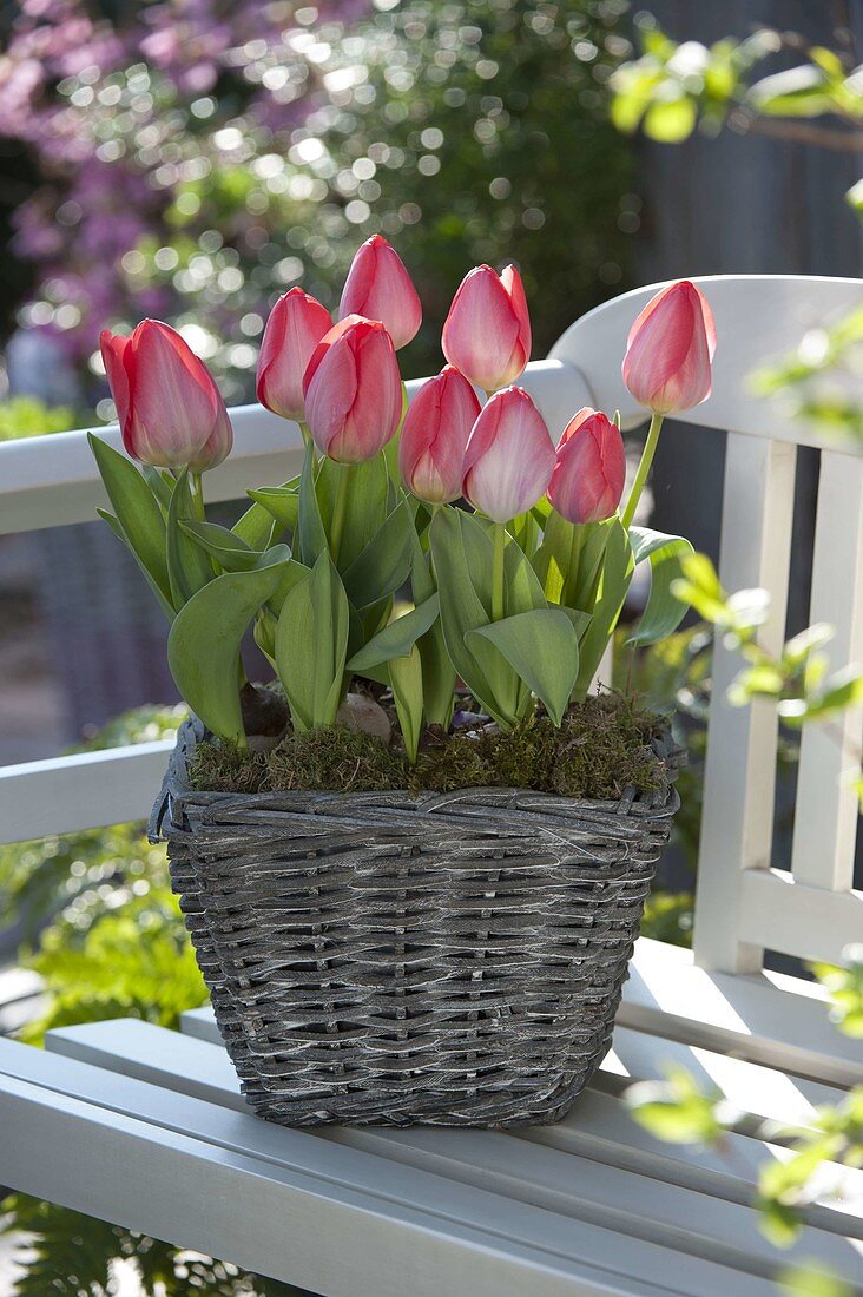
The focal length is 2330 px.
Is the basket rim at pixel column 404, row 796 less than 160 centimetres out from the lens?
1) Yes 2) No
1
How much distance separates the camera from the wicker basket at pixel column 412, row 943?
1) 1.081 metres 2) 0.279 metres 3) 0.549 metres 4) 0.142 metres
1
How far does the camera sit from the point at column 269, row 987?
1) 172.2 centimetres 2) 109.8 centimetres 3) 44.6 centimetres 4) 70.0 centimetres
2
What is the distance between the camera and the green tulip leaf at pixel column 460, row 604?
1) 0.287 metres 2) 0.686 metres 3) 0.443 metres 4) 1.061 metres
4
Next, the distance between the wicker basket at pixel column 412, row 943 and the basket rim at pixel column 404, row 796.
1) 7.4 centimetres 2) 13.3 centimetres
1
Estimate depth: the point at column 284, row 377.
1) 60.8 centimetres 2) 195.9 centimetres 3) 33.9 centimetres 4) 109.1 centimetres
4
